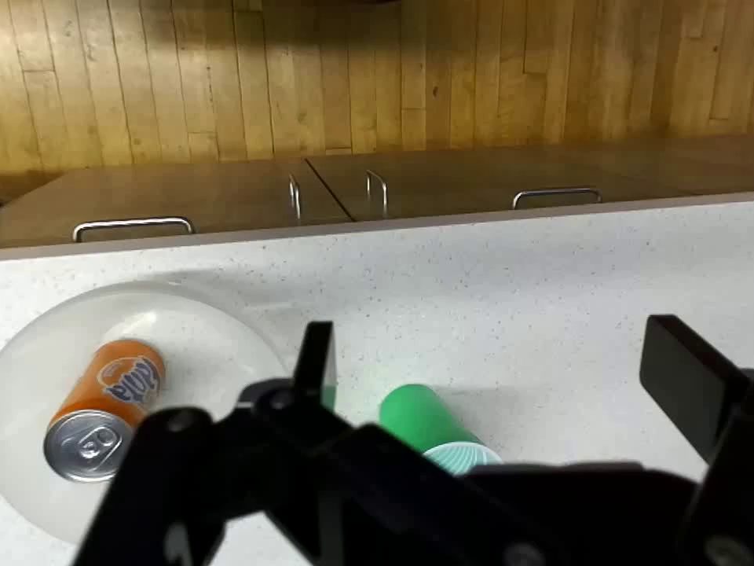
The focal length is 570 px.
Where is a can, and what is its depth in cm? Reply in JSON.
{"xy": [109, 402], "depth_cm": 36.0}
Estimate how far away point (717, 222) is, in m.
0.53
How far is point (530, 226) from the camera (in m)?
0.49
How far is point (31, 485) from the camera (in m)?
0.40
